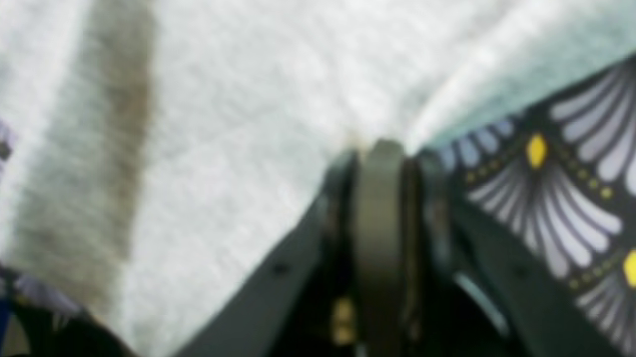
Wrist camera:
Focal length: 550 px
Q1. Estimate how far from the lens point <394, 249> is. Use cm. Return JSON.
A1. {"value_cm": 9.1}

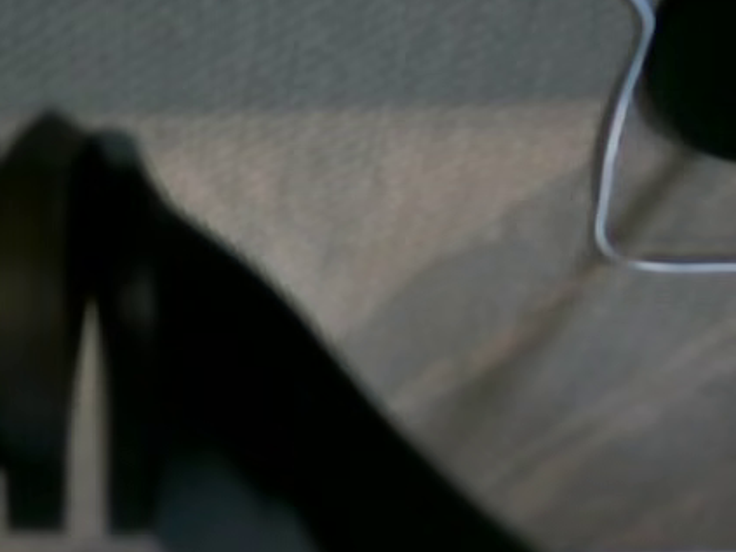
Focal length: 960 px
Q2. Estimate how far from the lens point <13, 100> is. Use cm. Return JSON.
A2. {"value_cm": 61.2}

